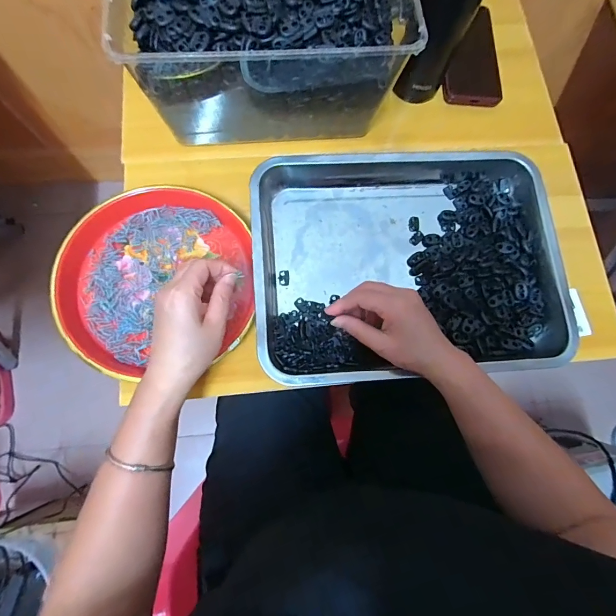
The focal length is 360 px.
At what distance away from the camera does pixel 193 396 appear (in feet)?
1.29

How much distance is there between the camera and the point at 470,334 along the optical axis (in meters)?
0.41

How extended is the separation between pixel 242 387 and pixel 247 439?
101 millimetres

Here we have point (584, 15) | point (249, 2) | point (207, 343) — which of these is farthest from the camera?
point (584, 15)

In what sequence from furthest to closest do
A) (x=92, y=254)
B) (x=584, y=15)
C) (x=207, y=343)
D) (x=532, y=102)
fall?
(x=584, y=15) > (x=532, y=102) > (x=92, y=254) > (x=207, y=343)

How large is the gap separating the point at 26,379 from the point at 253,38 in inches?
37.96

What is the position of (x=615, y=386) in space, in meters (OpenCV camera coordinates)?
(1.272, 0.323, 1.467)

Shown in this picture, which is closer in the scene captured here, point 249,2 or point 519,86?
point 249,2

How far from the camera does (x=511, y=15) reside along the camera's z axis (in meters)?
0.60

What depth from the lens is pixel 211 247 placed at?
430mm

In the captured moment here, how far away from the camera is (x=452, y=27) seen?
16.14 inches

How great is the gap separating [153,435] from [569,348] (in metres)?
0.45

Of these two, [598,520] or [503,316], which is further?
[503,316]

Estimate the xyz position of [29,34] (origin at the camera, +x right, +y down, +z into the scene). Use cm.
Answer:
(-52.8, -51.7, 67.2)

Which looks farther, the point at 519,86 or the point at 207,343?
the point at 519,86

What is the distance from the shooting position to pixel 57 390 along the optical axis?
90.3 centimetres

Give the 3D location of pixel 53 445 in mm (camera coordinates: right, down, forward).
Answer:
(-616, 333, 859)

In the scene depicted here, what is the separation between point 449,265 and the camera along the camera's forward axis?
1.419 feet

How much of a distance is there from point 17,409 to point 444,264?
40.70 inches

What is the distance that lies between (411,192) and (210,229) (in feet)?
0.88

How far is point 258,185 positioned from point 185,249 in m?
0.12

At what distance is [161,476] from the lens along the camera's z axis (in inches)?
11.87

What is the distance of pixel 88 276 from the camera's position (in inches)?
16.13
